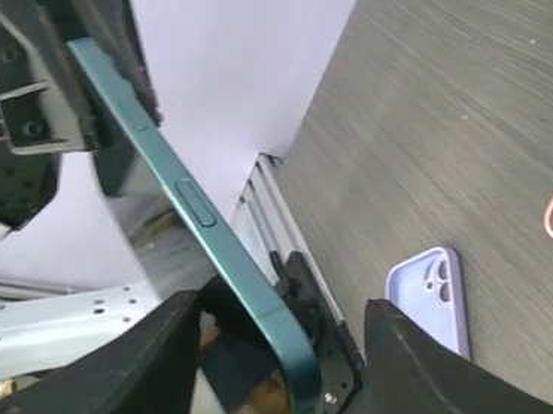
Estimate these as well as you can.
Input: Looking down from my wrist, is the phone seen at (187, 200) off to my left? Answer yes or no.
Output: yes
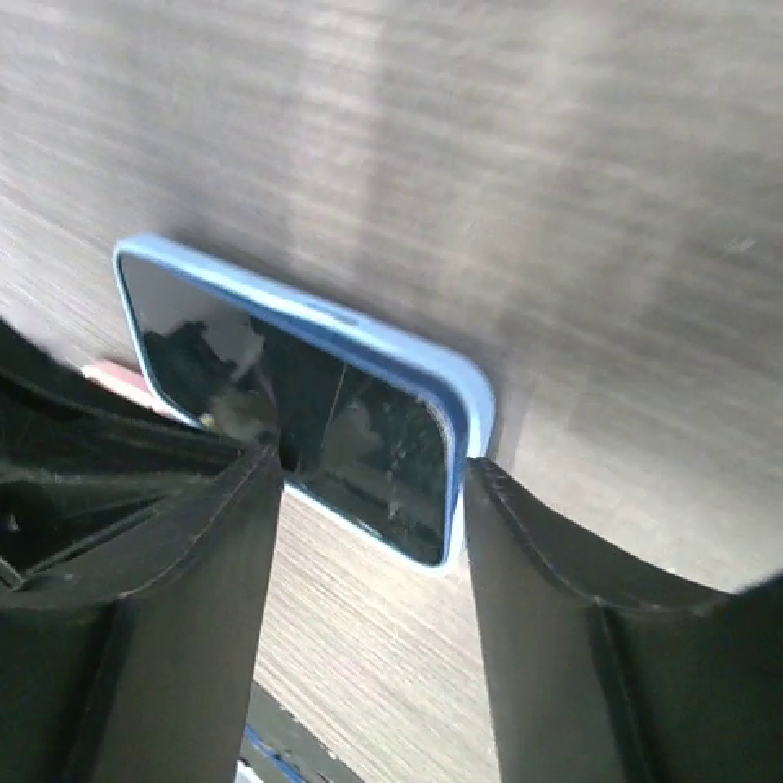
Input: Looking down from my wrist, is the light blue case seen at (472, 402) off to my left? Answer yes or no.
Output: no
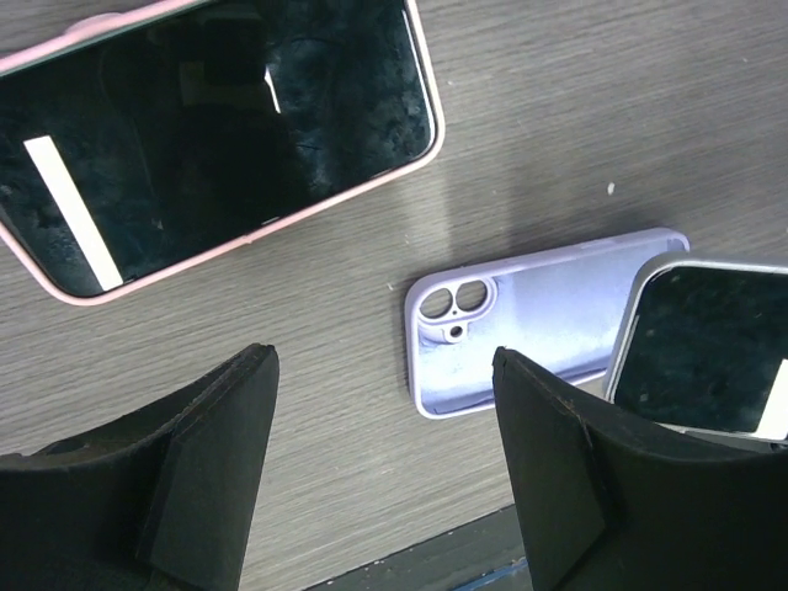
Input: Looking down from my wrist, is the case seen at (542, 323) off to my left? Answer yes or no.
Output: no
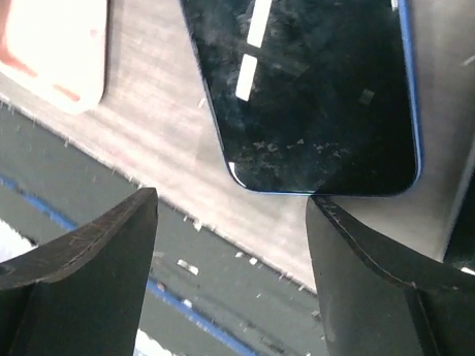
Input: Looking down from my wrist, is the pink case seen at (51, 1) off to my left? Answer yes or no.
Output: yes
